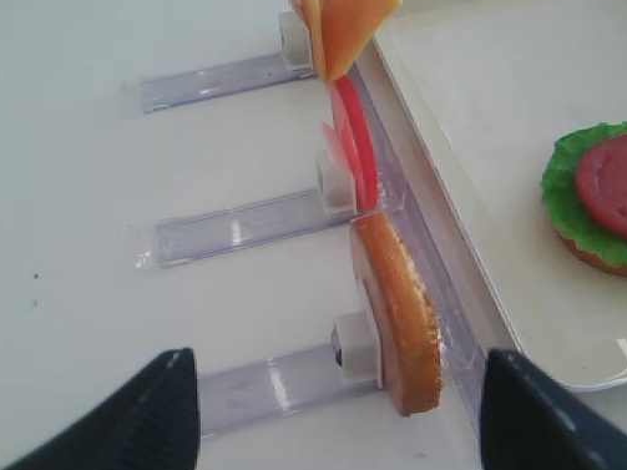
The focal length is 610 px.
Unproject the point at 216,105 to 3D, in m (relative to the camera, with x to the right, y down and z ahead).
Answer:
(-0.074, -0.099, 0.471)

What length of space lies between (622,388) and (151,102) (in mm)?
375

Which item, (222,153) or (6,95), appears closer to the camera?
(222,153)

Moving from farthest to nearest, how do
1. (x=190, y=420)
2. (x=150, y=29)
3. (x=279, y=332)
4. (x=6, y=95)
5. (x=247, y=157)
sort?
(x=150, y=29) > (x=6, y=95) > (x=247, y=157) > (x=279, y=332) > (x=190, y=420)

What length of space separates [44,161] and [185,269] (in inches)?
5.95

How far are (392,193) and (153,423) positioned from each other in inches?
12.78

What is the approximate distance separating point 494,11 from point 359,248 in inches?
12.61

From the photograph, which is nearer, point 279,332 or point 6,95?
point 279,332

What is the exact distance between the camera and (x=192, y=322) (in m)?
0.363

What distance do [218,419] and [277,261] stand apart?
0.337 ft

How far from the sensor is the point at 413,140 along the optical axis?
432 mm

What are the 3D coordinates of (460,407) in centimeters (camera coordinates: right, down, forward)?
(7.7, 9.0, 31.9)

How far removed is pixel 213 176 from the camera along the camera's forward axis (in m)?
0.429

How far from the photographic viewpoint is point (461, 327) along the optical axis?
1.130 ft

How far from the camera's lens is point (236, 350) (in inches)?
13.74

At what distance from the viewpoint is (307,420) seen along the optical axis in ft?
1.054

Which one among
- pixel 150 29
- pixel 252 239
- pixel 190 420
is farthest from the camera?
pixel 150 29

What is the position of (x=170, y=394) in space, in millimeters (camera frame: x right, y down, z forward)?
(-24, 26, 102)

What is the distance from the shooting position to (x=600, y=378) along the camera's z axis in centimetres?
32.1

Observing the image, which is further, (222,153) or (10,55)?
(10,55)

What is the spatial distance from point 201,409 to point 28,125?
0.276 metres

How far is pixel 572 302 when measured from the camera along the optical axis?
13.71 inches

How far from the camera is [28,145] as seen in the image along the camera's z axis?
461mm
